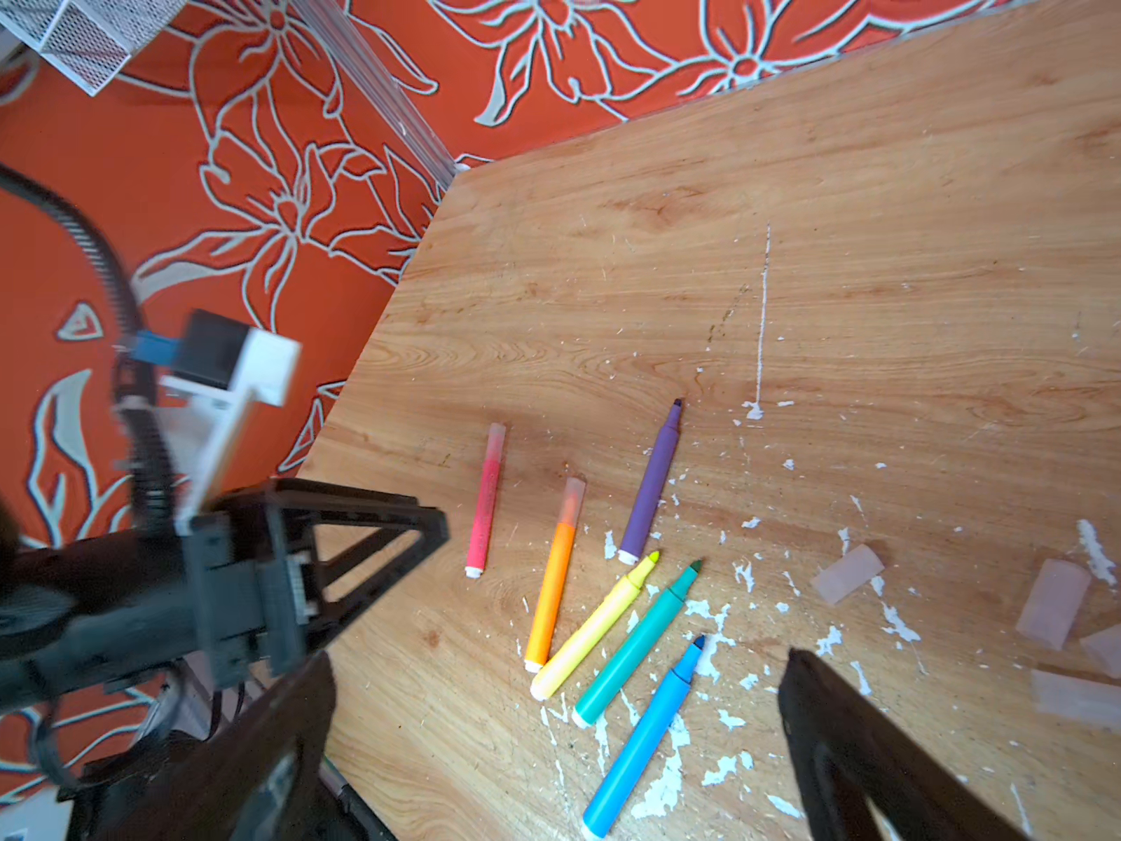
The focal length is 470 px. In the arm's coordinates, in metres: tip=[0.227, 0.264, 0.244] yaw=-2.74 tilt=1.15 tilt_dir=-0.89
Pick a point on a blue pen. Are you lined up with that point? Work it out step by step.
Blue pen: pixel (623, 778)
Spot straight below the gripper: (786, 730)
Error right in the image ≈ -0.091 m
Error up in the image ≈ -0.021 m
Image right, in the arm's axes = (cos(yaw), sin(yaw)) = (cos(-2.74), sin(-2.74)) = (-0.920, -0.391)
Image up, in the arm's axes = (-sin(yaw), cos(yaw)) = (0.391, -0.920)
Move = error right × image right + error up × image up = -0.091 × (-0.920, -0.391) + (-0.021) × (0.391, -0.920) = (0.076, 0.055) m
New position = tip + move = (0.227, 0.264) + (0.076, 0.055) = (0.303, 0.319) m
Length of the move = √(0.076² + 0.055²) = 0.094 m
Lined up (within 0.02 m)? 0.094 ≥ 0.02, so no
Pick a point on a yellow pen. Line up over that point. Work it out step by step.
Yellow pen: pixel (562, 664)
Spot straight below the gripper: (786, 730)
Error right in the image ≈ -0.132 m
Error up in the image ≈ 0.038 m
Image right, in the arm's axes = (cos(yaw), sin(yaw)) = (cos(-2.74), sin(-2.74)) = (-0.920, -0.391)
Image up, in the arm's axes = (-sin(yaw), cos(yaw)) = (0.391, -0.920)
Move = error right × image right + error up × image up = -0.132 × (-0.920, -0.391) + 0.038 × (0.391, -0.920) = (0.136, 0.017) m
New position = tip + move = (0.227, 0.264) + (0.136, 0.017) = (0.363, 0.281) m
Length of the move = √(0.136² + 0.017²) = 0.137 m
Lined up already (within 0.02 m)? 0.137 ≥ 0.02, so no
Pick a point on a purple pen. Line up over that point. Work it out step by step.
Purple pen: pixel (651, 488)
Spot straight below the gripper: (786, 730)
Error right in the image ≈ -0.055 m
Error up in the image ≈ 0.141 m
Image right, in the arm's axes = (cos(yaw), sin(yaw)) = (cos(-2.74), sin(-2.74)) = (-0.920, -0.391)
Image up, in the arm's axes = (-sin(yaw), cos(yaw)) = (0.391, -0.920)
Move = error right × image right + error up × image up = -0.055 × (-0.920, -0.391) + 0.141 × (0.391, -0.920) = (0.106, -0.108) m
New position = tip + move = (0.227, 0.264) + (0.106, -0.108) = (0.333, 0.156) m
Length of the move = √(0.106² + (-0.108)²) = 0.151 m
Lined up already (within 0.02 m)? 0.151 ≥ 0.02, so no
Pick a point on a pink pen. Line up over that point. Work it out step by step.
Pink pen: pixel (483, 523)
Spot straight below the gripper: (786, 730)
Error right in the image ≈ -0.212 m
Error up in the image ≈ 0.146 m
Image right, in the arm's axes = (cos(yaw), sin(yaw)) = (cos(-2.74), sin(-2.74)) = (-0.920, -0.391)
Image up, in the arm's axes = (-sin(yaw), cos(yaw)) = (0.391, -0.920)
Move = error right × image right + error up × image up = -0.212 × (-0.920, -0.391) + 0.146 × (0.391, -0.920) = (0.252, -0.051) m
New position = tip + move = (0.227, 0.264) + (0.252, -0.051) = (0.479, 0.213) m
Length of the move = √(0.252² + (-0.051)²) = 0.257 m
Lined up already (within 0.02 m)? 0.257 ≥ 0.02, so no
